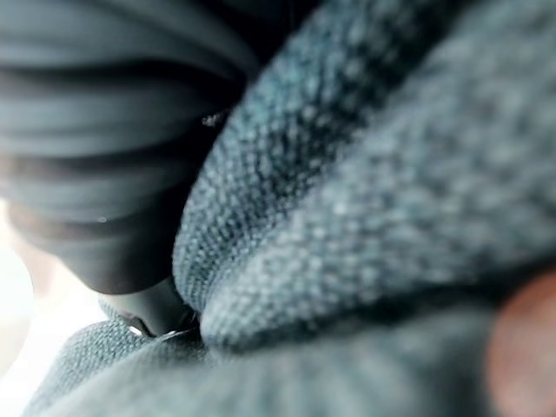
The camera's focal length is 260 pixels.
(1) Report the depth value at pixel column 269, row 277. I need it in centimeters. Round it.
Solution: 9 cm
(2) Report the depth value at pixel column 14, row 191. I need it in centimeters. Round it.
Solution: 7 cm
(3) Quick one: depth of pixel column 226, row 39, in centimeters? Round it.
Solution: 5 cm
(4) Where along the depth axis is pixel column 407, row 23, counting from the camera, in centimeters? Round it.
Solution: 4 cm
